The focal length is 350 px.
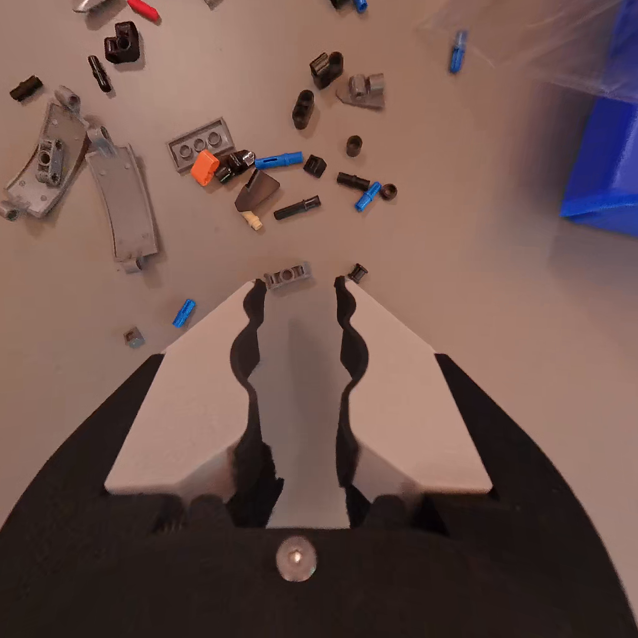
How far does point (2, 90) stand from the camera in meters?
0.17

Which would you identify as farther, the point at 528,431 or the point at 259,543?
the point at 528,431

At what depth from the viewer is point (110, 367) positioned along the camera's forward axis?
187 mm

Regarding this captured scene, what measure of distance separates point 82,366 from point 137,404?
0.476 feet

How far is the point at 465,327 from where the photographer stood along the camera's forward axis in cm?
18.1

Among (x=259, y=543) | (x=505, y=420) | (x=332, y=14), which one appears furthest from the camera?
(x=332, y=14)

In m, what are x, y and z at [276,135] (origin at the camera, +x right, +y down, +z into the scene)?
(-0.022, -0.092, 0.175)

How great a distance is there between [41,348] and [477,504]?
8.73 inches

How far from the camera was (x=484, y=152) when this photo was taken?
0.17 meters

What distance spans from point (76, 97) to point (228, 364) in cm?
17.0

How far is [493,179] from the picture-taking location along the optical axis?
17.4 centimetres

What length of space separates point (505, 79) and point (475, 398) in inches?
6.52

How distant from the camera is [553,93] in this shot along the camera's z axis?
17.0 centimetres

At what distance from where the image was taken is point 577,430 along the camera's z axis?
0.604ft

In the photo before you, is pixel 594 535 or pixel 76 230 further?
pixel 76 230

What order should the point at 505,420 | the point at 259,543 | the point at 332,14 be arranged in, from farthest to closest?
the point at 332,14, the point at 505,420, the point at 259,543

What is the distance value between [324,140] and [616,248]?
0.15 meters

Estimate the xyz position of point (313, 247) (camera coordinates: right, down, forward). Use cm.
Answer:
(-0.4, -3.6, 17.9)

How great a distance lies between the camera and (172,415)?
7.4 centimetres

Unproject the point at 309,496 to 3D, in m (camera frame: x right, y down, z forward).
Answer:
(-0.006, 0.097, 0.191)

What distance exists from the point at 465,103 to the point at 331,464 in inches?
7.62

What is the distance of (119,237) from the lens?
176 mm
